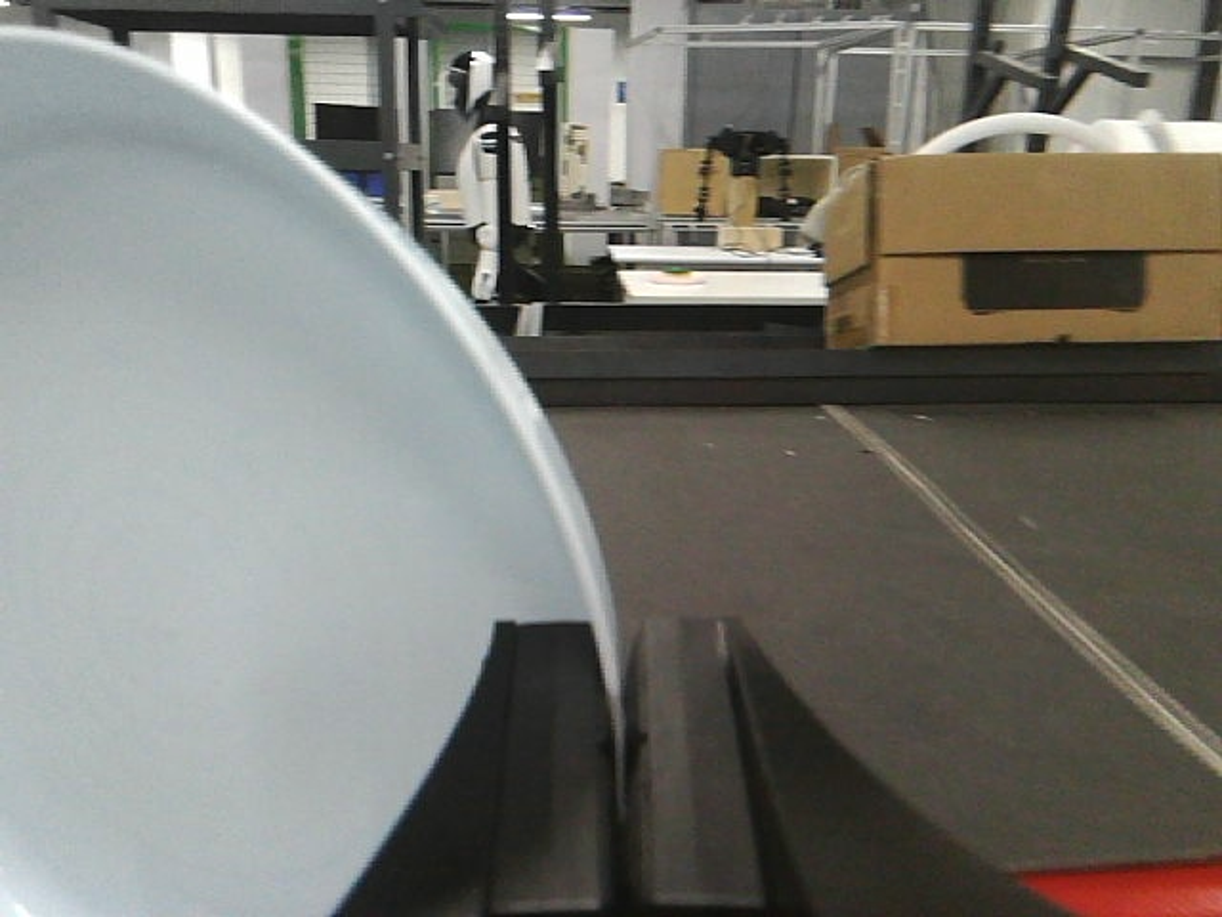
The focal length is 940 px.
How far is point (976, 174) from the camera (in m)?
1.325
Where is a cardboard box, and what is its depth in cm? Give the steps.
Position in the image: (961, 247)
Edge pixels: (1022, 152), (1026, 340)
Size in pixels = √((1026 - 1022)² + (340 - 152)²) = 188 px
Actual size ≈ 27.4 cm
Distance = focal length × actual size / size in pixels = 940 × 27.4 / 188 = 137.0 cm
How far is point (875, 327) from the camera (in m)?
1.392
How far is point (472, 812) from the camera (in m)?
0.077
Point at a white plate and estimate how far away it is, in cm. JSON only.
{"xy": [287, 482], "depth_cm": 15.2}
